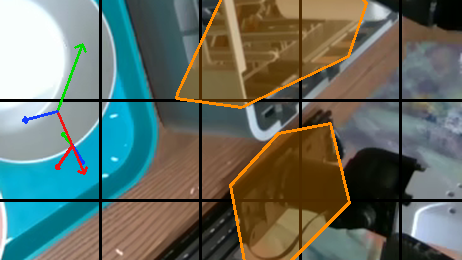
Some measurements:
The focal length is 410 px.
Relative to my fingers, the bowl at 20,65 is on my left.
